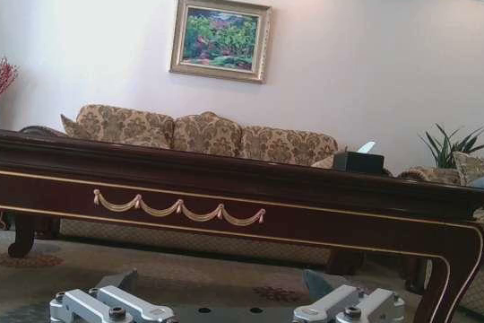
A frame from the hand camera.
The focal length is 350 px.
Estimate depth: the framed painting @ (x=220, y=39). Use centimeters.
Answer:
298.9
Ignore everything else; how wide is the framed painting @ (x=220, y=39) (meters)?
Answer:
0.804
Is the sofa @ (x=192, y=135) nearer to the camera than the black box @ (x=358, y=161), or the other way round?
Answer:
black box
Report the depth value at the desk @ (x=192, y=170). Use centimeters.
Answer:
91.7
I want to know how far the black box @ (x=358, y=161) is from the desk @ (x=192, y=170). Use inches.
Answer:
22.2
